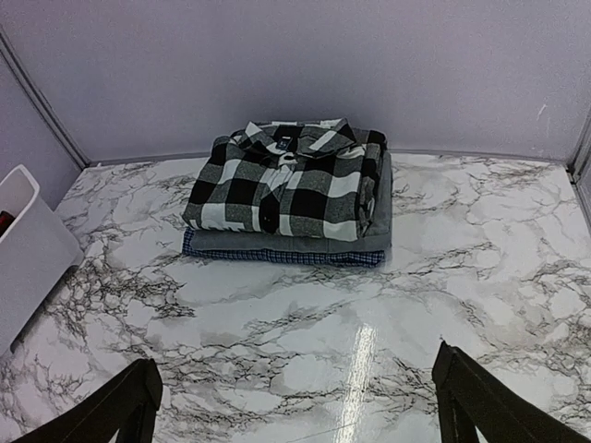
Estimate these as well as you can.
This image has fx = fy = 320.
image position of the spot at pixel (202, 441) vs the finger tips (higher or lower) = lower
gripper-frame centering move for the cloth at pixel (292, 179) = 0.6 centimeters right, 3.7 centimeters down
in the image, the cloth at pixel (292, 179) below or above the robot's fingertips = above
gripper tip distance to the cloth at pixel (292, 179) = 30.5 centimeters
